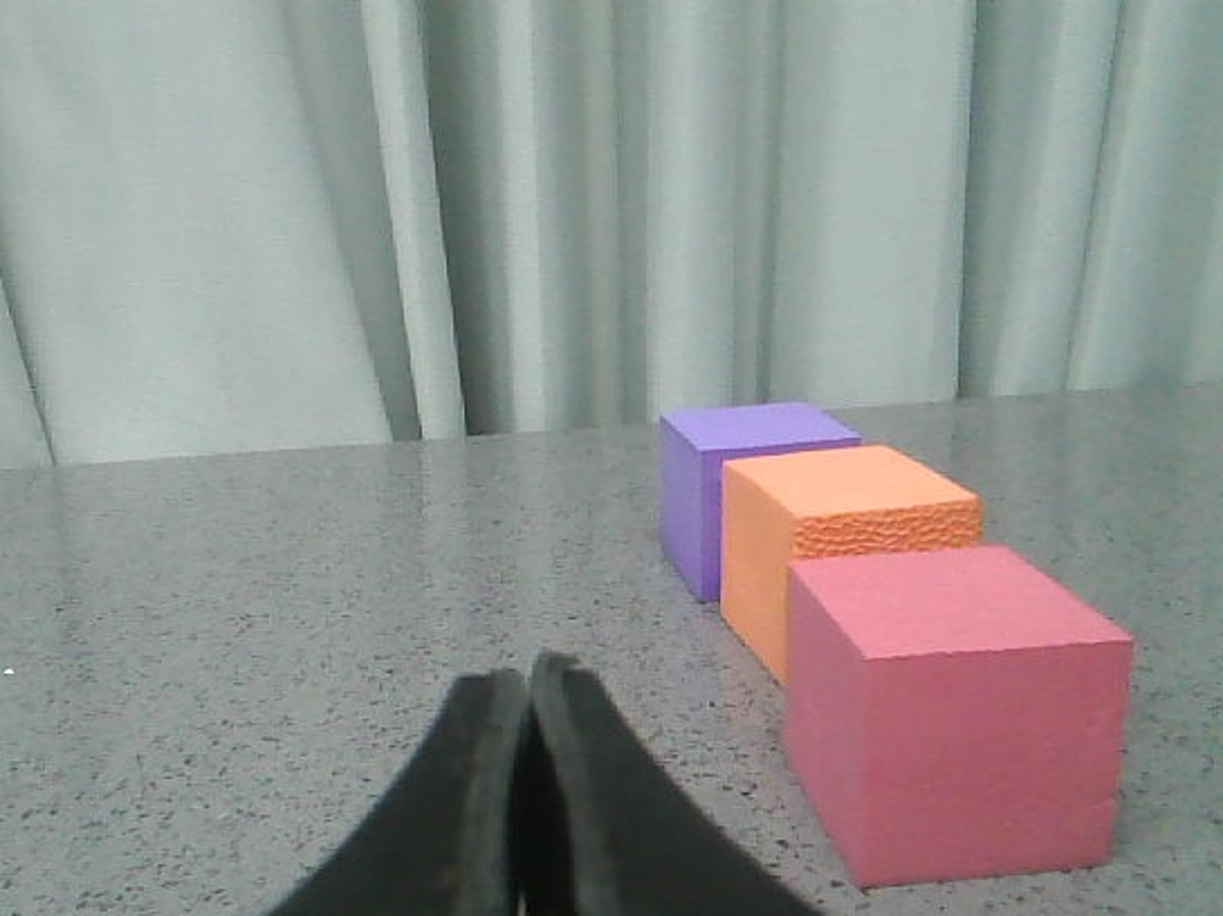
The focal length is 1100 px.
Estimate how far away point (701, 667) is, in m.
0.365
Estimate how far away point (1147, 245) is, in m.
0.680
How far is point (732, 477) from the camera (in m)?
0.376
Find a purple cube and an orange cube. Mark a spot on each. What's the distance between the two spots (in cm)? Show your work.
Purple cube: at (703, 438), depth ≈ 41.3 cm
Orange cube: at (867, 499), depth ≈ 33.5 cm
Difference across the image ≈ 4.3 cm
Depth difference = 41.3 - 33.5 = 7.8 cm
Total distance = √(difference across the image² + depth difference²) = √(4.3² + 7.8²) = 8.9 cm
